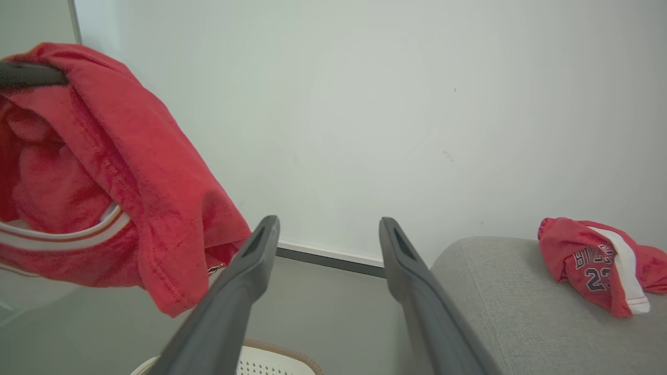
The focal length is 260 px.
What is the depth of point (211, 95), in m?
0.764
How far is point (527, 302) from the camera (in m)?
0.325
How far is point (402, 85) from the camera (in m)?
0.634
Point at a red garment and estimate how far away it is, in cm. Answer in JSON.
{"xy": [131, 156], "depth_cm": 17.3}
